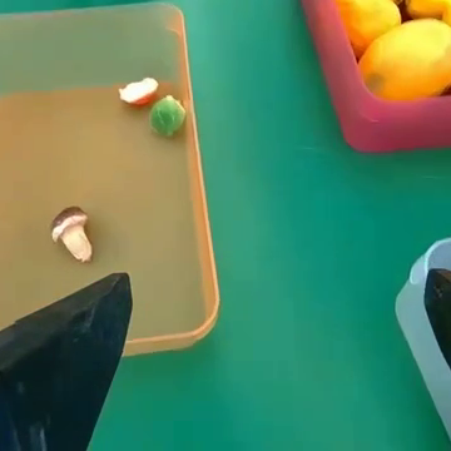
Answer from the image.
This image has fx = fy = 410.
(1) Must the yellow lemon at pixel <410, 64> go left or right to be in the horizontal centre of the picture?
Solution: left
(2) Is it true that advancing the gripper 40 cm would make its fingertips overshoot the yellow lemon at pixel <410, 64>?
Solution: Yes.
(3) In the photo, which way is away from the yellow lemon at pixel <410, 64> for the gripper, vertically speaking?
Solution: down
